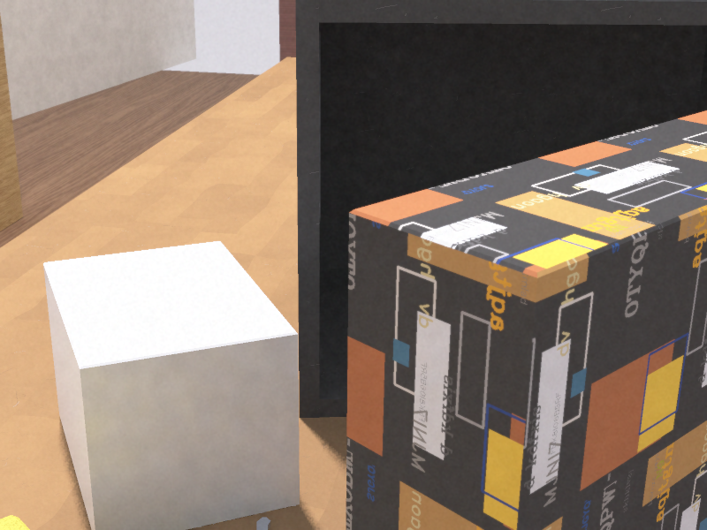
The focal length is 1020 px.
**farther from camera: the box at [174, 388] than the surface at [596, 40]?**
no

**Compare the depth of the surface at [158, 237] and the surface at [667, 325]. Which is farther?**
surface at [158, 237]

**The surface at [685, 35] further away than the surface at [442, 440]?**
yes

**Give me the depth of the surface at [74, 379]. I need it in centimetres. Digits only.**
43.5

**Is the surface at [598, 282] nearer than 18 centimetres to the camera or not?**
no

